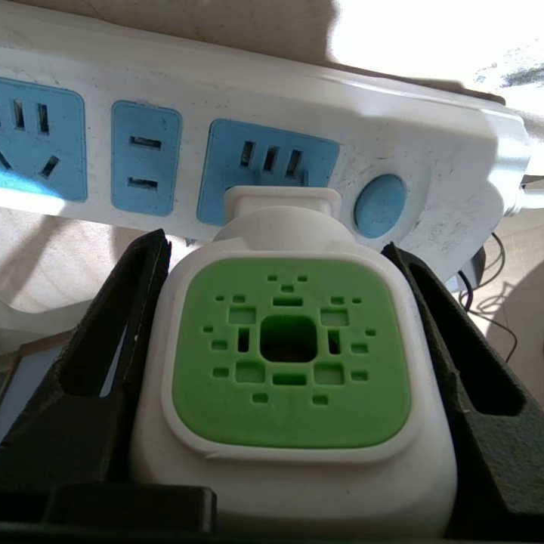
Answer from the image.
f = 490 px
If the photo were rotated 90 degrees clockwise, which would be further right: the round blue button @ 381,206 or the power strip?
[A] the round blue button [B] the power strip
[B]
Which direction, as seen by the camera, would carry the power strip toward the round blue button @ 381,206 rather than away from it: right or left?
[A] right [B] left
[A]
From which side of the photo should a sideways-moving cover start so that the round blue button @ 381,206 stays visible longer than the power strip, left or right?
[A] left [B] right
[A]
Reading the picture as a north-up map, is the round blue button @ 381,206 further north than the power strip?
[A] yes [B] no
[B]
